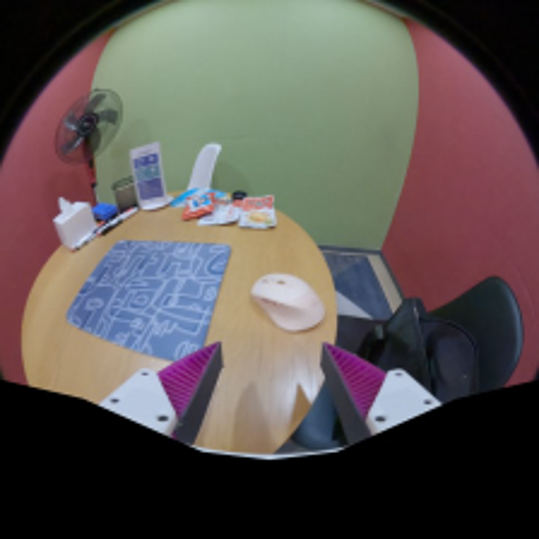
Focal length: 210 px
Tell me how wide the mouse is.
9.8 centimeters
